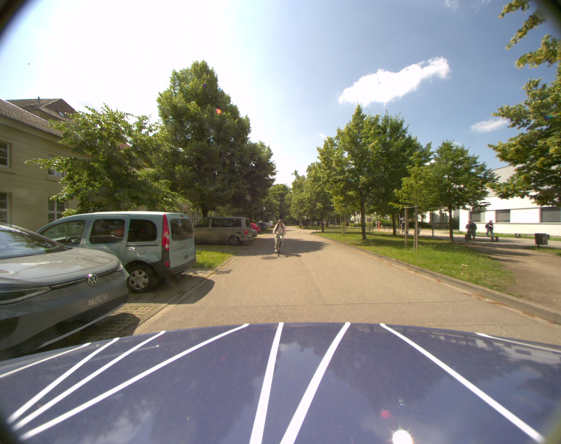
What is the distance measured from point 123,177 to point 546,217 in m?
33.3

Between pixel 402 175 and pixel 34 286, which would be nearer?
pixel 34 286

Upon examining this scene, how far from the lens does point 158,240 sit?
4323 millimetres

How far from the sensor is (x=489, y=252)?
10285 mm

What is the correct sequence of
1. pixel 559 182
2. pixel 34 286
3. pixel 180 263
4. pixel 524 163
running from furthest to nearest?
pixel 524 163 > pixel 559 182 > pixel 180 263 > pixel 34 286

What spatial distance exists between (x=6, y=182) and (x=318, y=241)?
21.1 meters

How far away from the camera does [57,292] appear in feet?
7.47

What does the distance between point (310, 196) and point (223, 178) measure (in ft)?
43.8

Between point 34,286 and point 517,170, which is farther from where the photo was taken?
point 517,170

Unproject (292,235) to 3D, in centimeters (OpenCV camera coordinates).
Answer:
(137, 143, 2498)

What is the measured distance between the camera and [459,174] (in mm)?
13511

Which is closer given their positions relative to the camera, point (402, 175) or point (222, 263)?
point (222, 263)

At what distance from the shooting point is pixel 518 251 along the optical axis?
10.7 metres

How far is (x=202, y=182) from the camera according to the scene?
13.9 metres

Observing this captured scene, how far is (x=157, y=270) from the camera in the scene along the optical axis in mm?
4275

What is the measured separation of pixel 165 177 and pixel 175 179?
1.48m

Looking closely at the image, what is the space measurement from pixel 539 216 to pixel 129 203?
3321cm

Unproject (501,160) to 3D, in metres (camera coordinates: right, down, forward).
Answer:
(10.04, -2.89, 8.99)

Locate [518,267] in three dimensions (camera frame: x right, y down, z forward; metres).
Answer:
(7.87, 1.45, 6.55)

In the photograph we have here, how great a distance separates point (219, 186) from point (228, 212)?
647 inches

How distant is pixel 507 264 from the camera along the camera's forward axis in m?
7.17

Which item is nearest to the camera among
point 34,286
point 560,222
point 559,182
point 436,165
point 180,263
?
point 34,286

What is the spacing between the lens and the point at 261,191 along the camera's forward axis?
16283 millimetres
